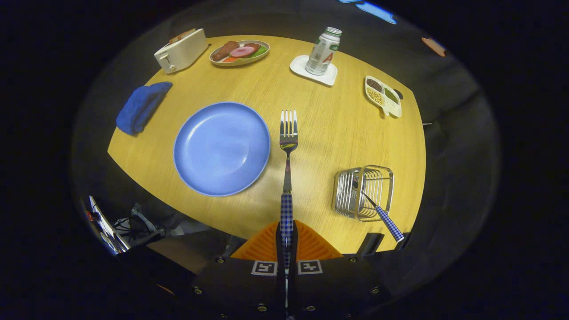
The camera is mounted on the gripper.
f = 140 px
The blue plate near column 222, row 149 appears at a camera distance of 10.2 inches.
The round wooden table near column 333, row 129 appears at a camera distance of 12.0 inches.
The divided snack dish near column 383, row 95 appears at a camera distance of 13.3 inches.
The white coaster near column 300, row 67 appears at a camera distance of 12.8 inches.
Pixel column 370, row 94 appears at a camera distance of 13.0 inches.
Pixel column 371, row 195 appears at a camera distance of 11.3 inches.
